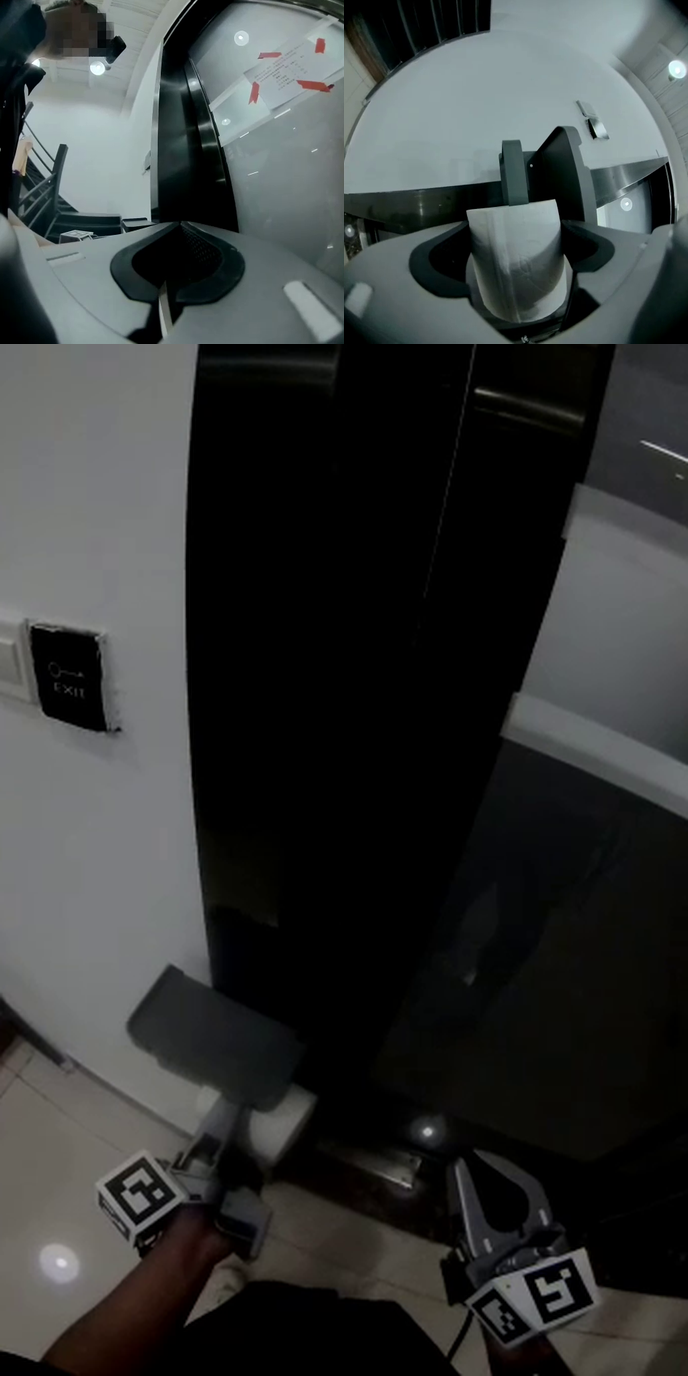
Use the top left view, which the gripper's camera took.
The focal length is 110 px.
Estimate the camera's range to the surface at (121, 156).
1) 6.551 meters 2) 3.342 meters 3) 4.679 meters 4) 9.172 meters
2
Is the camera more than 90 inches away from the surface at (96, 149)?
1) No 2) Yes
2
